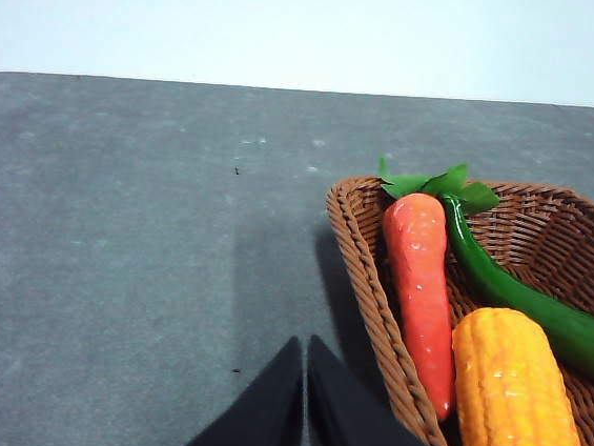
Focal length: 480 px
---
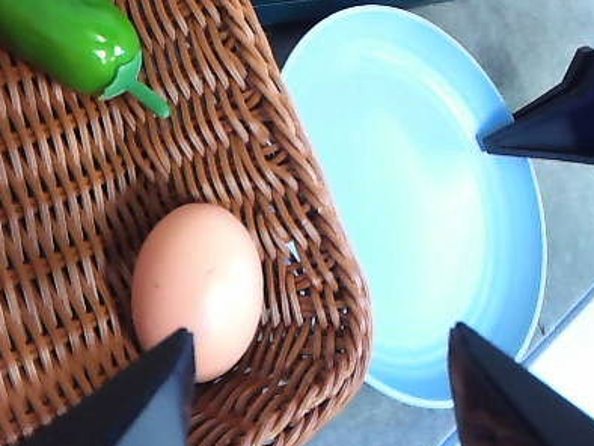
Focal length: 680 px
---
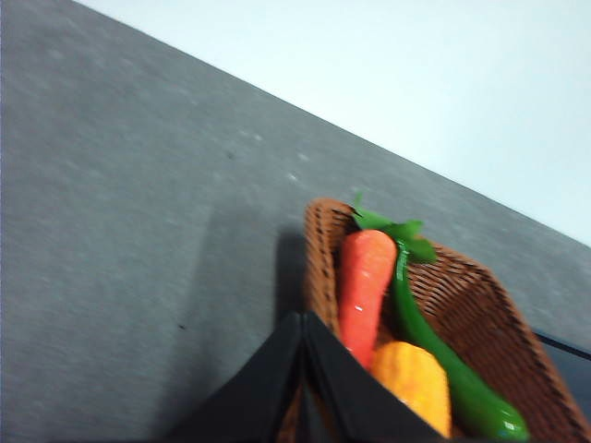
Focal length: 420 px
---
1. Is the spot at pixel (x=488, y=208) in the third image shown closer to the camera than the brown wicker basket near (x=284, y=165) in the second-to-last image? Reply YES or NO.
NO.
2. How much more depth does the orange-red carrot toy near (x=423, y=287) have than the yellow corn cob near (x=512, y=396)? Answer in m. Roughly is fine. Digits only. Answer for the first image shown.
0.08
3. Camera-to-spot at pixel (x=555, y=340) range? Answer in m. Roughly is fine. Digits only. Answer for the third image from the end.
0.27
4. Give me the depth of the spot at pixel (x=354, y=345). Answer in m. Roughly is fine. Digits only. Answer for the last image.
0.26
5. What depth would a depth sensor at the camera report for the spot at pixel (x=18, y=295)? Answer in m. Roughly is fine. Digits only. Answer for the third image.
0.23
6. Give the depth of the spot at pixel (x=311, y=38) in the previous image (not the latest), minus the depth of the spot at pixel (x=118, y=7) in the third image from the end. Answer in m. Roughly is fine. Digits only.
-0.34
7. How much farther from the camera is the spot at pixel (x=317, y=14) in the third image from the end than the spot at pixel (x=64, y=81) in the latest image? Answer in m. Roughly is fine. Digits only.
0.26
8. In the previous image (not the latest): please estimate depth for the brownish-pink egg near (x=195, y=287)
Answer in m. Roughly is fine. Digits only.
0.22
